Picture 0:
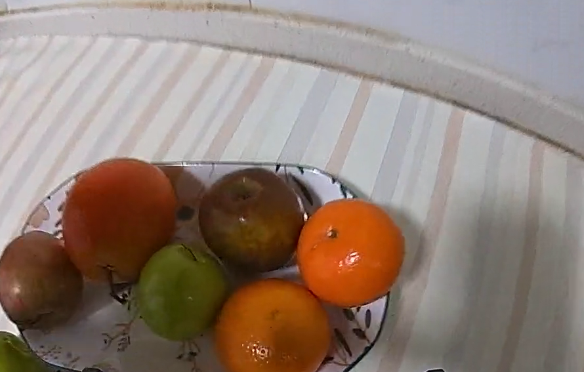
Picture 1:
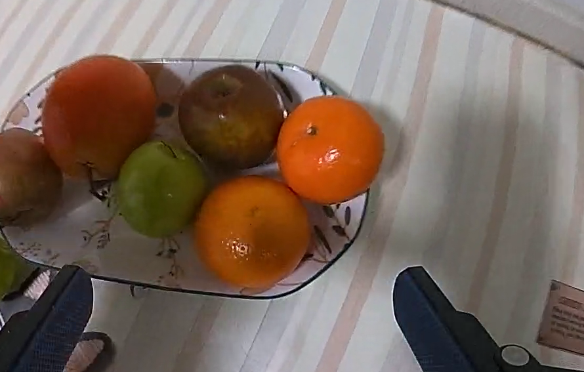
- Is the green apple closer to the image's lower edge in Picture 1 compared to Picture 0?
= no
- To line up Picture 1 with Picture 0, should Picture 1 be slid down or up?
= down
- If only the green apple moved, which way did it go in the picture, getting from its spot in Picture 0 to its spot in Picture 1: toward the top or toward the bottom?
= toward the top
